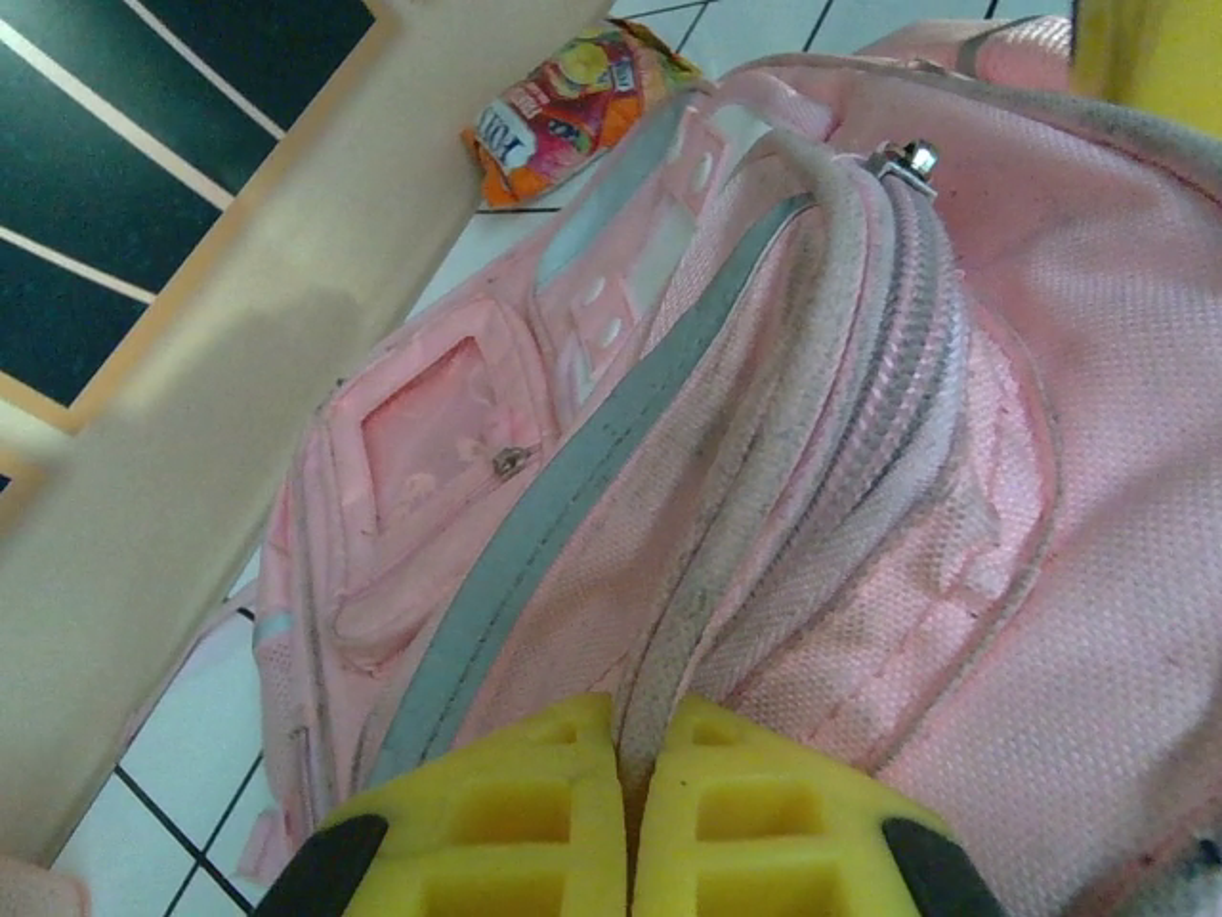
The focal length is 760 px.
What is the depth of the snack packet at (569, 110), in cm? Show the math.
Physical size: about 14.1 cm
Edge pixels: (486, 175), (659, 40)
Apparent size = sqrt((659 - 486)^2 + (175 - 40)^2) = 219 px
Distance from the camera = focal length * physical size / apparent size = 760 * 14.1 / 219 = 48.9 cm
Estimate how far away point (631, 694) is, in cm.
8.2
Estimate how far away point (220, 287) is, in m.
0.439
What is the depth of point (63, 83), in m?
0.367
